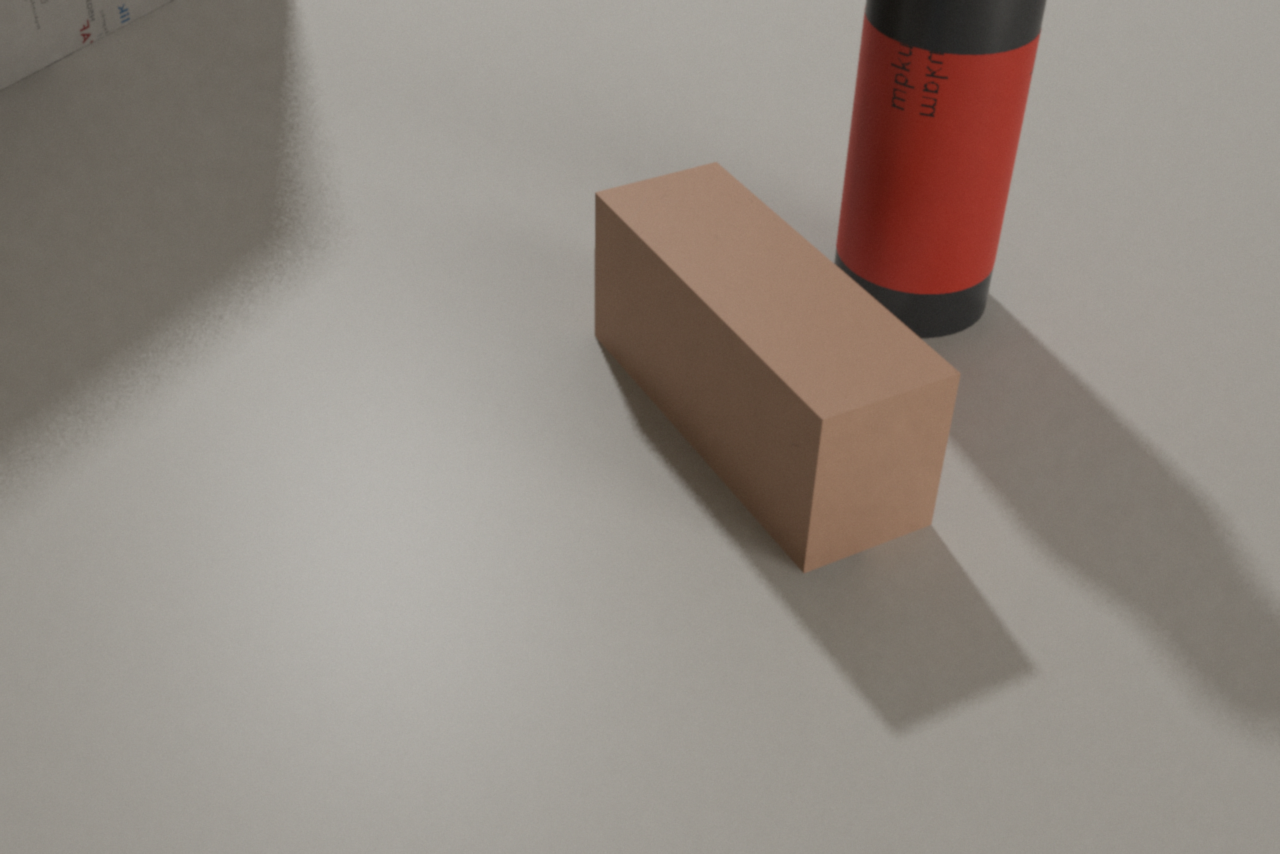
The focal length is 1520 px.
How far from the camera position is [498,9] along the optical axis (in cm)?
59.6

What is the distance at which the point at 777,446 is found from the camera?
348mm

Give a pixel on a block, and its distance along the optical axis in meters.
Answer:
(772, 363), 0.341 meters

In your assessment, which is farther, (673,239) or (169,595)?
(673,239)

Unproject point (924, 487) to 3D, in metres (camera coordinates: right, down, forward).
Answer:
(0.067, 0.014, 0.358)

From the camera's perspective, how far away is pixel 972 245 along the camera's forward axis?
0.41m

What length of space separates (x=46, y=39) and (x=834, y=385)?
0.35 metres

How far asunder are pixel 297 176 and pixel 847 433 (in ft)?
0.78

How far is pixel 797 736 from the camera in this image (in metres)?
0.32

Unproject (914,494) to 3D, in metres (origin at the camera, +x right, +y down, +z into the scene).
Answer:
(0.064, 0.016, 0.358)

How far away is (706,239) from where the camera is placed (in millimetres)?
381

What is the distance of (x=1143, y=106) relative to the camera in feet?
1.78

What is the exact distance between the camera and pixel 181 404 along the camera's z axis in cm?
39.8

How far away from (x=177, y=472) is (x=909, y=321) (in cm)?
20.0

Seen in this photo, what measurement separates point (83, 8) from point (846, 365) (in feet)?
1.17

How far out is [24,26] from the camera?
0.53 m

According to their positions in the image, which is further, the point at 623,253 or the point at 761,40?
the point at 761,40

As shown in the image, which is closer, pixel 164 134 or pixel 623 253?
pixel 623 253
